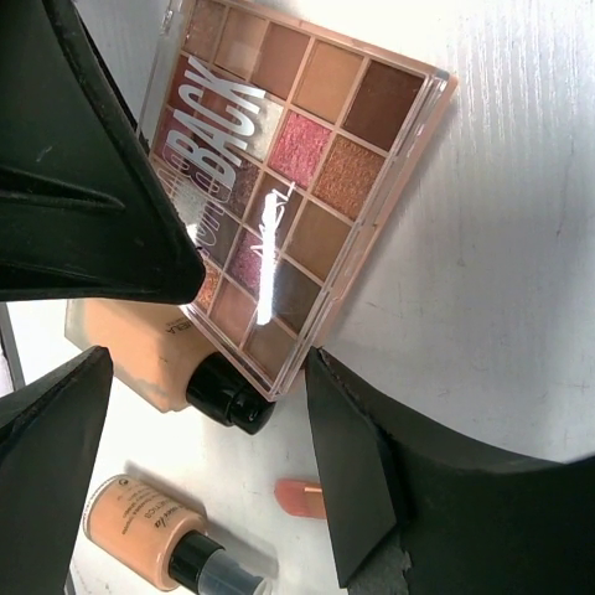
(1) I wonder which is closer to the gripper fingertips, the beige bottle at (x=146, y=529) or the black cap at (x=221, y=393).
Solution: The black cap.
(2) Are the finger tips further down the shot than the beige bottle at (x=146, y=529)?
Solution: No.
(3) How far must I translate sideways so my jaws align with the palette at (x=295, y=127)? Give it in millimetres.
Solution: 26 millimeters right.
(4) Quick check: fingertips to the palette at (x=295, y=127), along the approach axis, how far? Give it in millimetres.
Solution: 50 millimeters.
